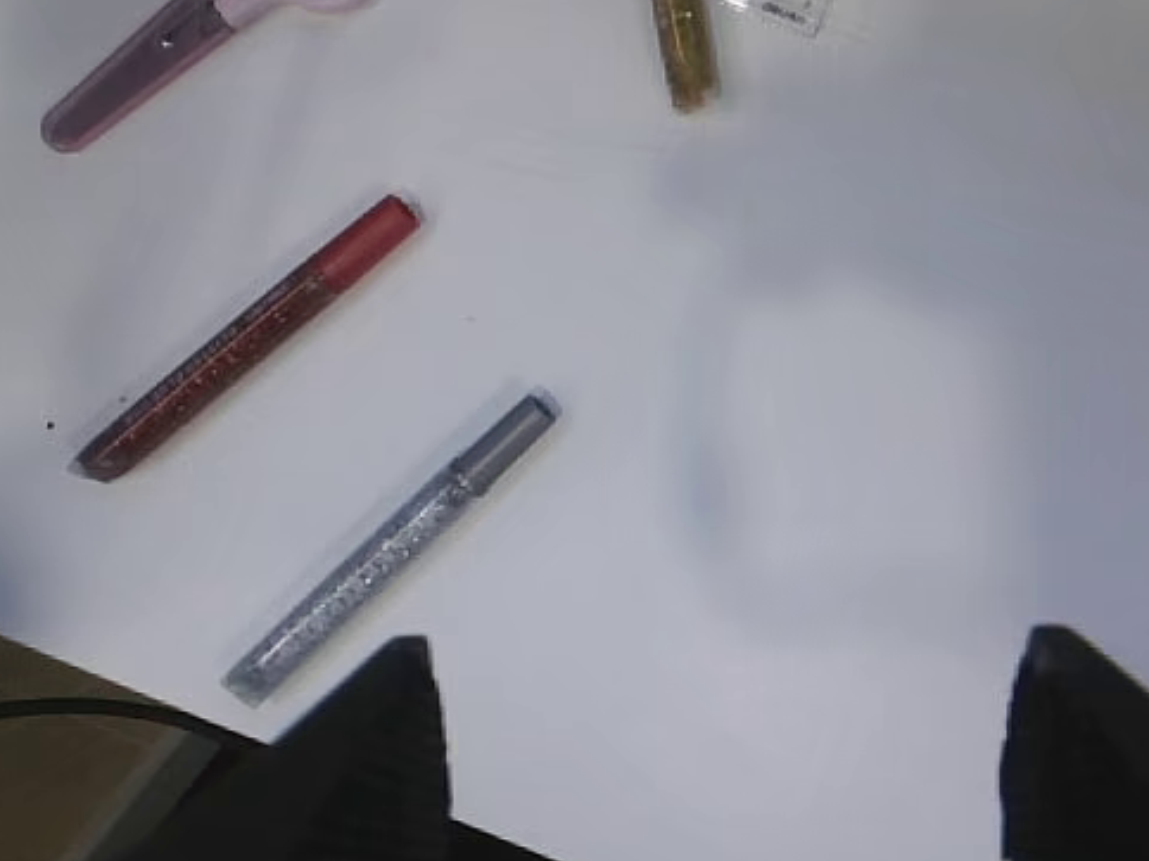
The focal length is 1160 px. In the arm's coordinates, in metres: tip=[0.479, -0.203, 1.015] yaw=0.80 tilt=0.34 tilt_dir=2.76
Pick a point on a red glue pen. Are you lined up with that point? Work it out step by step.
Red glue pen: pixel (245, 337)
Where the gripper would land: (806, 422)
Gap right in the picture ~ -0.167 m
Gap up in the picture ~ 0.024 m
Picture right, in the arm's axes = (cos(yaw), sin(yaw)) = (cos(0.80), sin(0.80)) = (0.697, 0.717)
Picture up, in the arm's axes = (-sin(yaw), cos(yaw)) = (-0.717, 0.697)
Move = gap right * picture right + gap up * picture up = -0.167 * (0.697, 0.717) + 0.024 * (-0.717, 0.697) = (-0.134, -0.103) m
Target = tip + move = (0.479, -0.203) + (-0.134, -0.103) = (0.345, -0.306) m
Distance to move = sqrt((-0.134)**2 + (-0.103)**2) = 0.169 m
Lined up (within 0.02 m)? 0.169 >= 0.02, so no
